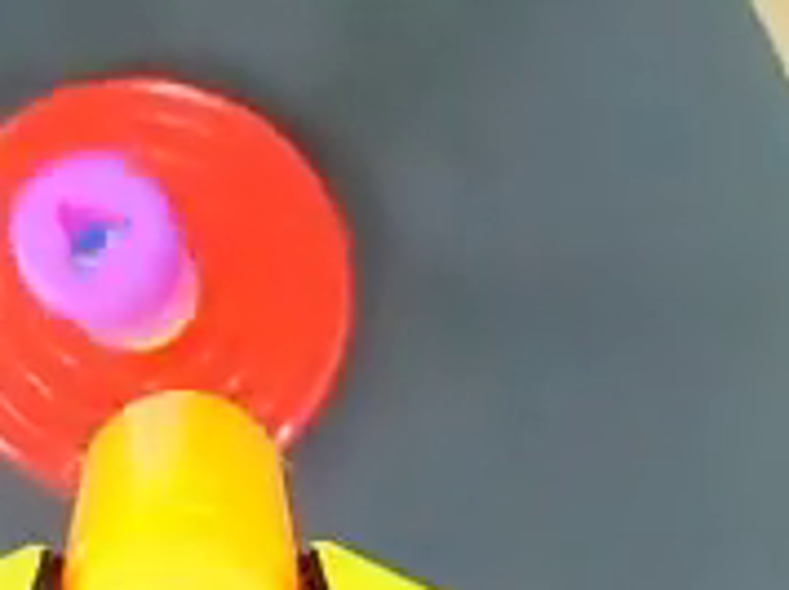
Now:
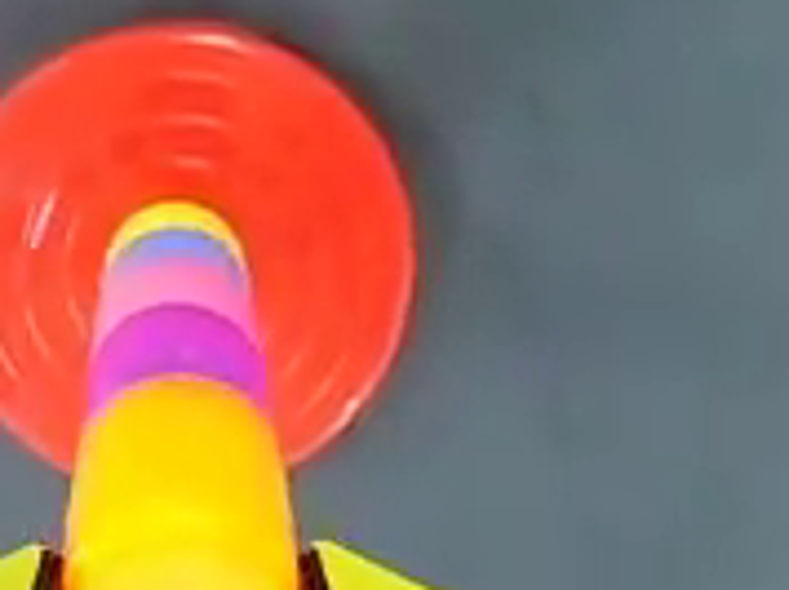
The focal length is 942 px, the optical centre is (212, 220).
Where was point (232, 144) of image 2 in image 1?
[181, 183]
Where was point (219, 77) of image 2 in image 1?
[167, 122]
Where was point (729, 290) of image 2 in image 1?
[667, 291]
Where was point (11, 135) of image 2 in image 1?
out of view
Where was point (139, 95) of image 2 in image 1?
[96, 141]
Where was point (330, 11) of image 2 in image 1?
[261, 68]
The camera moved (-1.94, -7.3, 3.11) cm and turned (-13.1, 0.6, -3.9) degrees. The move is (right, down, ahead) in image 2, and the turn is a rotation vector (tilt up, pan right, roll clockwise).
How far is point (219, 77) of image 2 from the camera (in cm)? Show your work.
Match in image 1: (167, 122)
Lens distortion: small
With the camera's turn undone = (167, 122) rotated by (13.1, -0.6, 3.9) degrees = (169, -108)
Disparity in y = -108 − 77 = -185 px
Pixels from centre = -108 − 220 = -328 px
Depth = (focal length × move down − pixels from centre × move ahead) / disparity = (942 × (-7.3) − (-328) × 3.11) / (-185) = (-6876.6 − (-1020.08)) / (-185) = -5856.52 / (-185) = 31.7 cm
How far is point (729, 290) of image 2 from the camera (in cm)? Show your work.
Match in image 1: (667, 291)
Lens distortion: too large to triangulate
Estimated depth ≈ 35.4 cm
